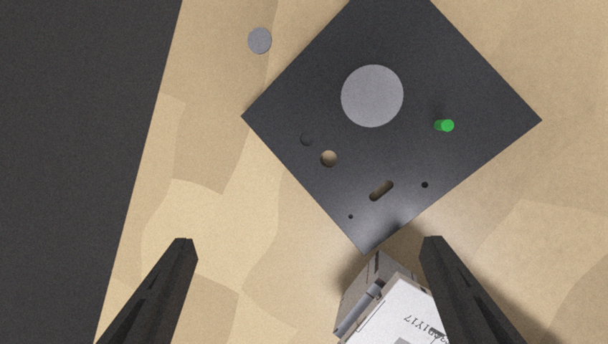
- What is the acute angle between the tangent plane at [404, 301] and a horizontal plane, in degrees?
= 14
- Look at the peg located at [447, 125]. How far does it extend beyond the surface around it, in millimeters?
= 31
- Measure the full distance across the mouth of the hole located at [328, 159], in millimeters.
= 14
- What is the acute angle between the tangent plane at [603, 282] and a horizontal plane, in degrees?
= 0
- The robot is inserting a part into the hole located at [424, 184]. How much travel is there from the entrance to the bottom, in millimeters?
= 7
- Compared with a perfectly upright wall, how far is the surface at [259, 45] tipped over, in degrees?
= 90
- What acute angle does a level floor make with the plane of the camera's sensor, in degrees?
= 16
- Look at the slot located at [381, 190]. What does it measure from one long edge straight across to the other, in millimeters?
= 7
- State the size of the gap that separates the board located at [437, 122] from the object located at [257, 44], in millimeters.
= 24
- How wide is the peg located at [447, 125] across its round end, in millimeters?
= 7
